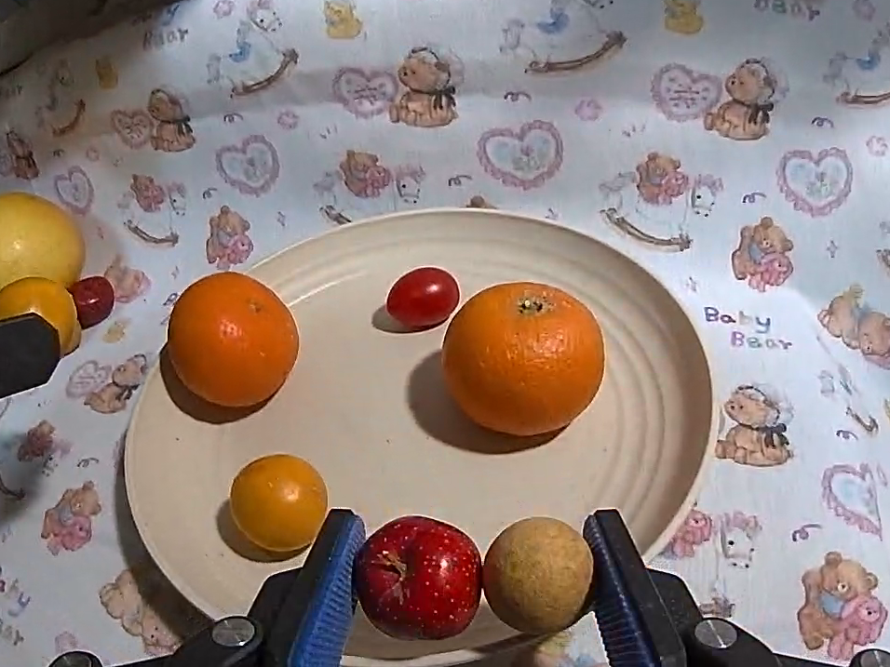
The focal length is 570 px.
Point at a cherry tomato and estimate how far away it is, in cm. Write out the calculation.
Pixel: (421, 297)
Opposite edges: (387, 317), (457, 282)
Span in pixels = sqrt((457 - 387)**2 + (317 - 282)**2) = 78 px
Actual span ~ 3.0 cm
Depth = focal length * actual span / span in pixels = 570 * 3.0 / 78 = 21.9 cm
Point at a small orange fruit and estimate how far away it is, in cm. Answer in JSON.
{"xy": [279, 500], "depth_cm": 14.5}
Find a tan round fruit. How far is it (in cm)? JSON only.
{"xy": [536, 573], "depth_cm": 9.8}
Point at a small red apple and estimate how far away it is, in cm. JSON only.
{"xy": [417, 577], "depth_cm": 10.1}
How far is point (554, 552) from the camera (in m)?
0.100
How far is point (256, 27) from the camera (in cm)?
19.5
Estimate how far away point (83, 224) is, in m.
0.283
